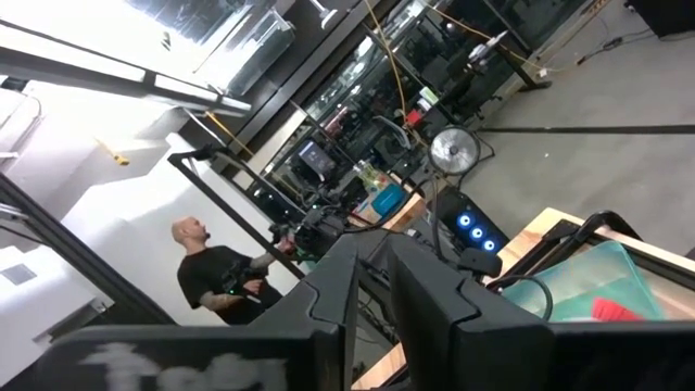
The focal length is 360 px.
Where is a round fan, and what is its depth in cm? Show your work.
Location: (454, 148)
Edges: (444, 173), (465, 130)
Size in the image = √((465 − 444)² + (173 − 130)²) = 48 px
Physical size ≈ 48.9 cm
Distance = focal length × physical size / size in the image = 360 × 48.9 / 48 = 366.8 cm
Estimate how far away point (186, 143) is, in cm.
455.5
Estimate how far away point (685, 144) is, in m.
1.840
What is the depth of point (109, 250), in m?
3.560
